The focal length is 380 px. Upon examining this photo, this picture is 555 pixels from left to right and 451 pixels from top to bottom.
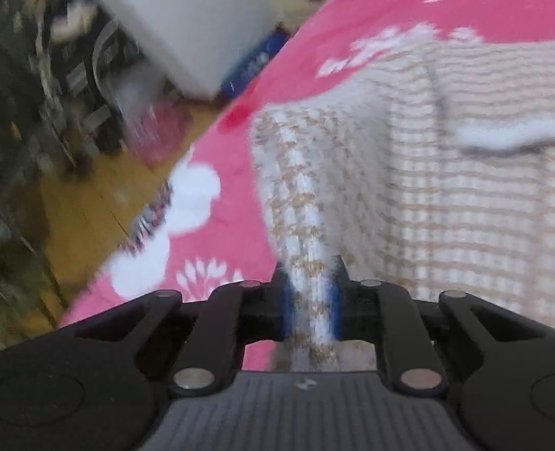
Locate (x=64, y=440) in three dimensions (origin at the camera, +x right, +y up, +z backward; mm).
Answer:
(-32, -32, -44)

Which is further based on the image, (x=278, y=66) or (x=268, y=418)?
(x=278, y=66)

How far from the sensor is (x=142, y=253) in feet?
1.395

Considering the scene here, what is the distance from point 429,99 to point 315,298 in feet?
0.794

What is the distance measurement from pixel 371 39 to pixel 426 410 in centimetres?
42.7

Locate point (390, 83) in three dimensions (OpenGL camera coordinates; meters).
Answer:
(0.099, 0.125, -0.314)

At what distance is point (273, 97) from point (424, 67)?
188mm

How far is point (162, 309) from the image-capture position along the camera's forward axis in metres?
0.086

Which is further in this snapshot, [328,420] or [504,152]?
[504,152]

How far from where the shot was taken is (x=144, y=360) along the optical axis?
70 mm

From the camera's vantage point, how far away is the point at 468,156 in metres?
0.266

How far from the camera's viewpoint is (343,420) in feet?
0.169

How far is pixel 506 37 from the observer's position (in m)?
0.290

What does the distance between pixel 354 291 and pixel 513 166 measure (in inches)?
8.50

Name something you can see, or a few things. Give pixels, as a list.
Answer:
- checked garment (533,218)

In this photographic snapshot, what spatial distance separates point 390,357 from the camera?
0.067 m

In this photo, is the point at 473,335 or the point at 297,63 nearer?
the point at 473,335

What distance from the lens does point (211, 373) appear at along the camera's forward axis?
6.4 centimetres
